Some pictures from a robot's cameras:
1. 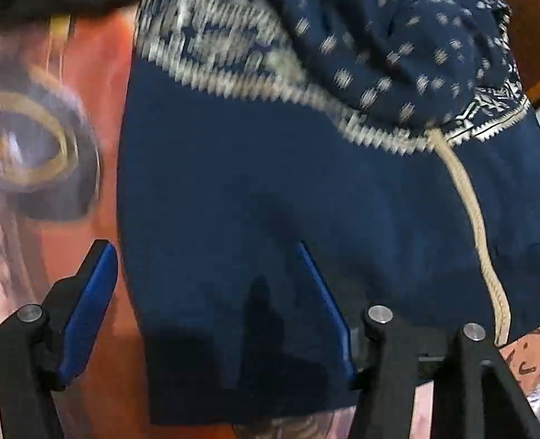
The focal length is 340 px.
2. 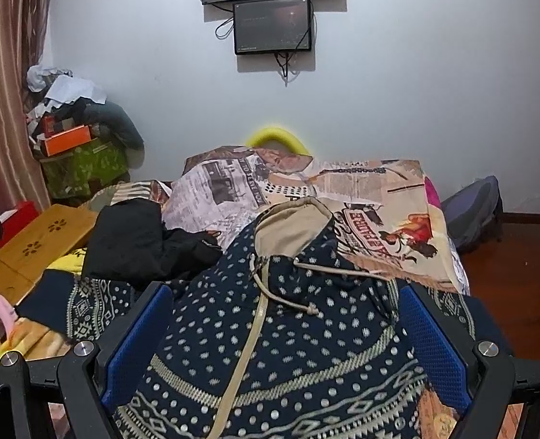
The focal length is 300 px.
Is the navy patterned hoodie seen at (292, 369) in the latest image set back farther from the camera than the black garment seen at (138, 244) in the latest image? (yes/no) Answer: No.
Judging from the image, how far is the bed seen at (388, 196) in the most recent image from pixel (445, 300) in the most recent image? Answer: I get 44.7 centimeters.
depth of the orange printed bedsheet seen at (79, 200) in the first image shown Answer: Roughly 20.3 centimeters from the viewpoint.
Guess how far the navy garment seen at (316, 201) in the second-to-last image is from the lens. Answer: About 18.1 centimeters from the camera.
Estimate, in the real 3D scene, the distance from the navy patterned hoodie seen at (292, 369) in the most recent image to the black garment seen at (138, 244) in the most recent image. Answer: It's about 42.7 centimeters.
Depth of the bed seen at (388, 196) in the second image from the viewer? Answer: 78.6 centimeters or so.
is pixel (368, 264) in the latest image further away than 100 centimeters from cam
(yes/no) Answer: No.
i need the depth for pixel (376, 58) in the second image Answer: Approximately 127.2 centimeters.
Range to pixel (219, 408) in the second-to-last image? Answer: Somewhere near 14.9 centimeters.
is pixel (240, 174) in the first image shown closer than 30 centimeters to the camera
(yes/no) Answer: Yes.
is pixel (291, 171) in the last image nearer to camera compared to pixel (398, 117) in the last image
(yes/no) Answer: Yes.
